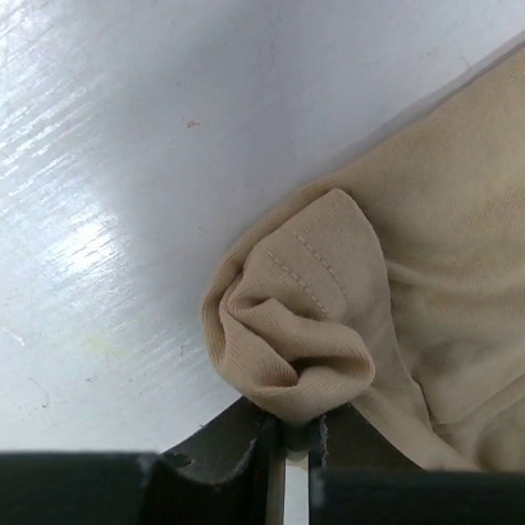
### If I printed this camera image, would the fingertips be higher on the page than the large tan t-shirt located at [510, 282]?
No.

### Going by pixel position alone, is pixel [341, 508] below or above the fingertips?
Pixel [341, 508] appears below the fingertips in the camera image.

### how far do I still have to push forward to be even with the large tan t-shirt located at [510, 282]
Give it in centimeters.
About 1.9 centimetres along the axis.

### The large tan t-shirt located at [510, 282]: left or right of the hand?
Pretty sure it's right.

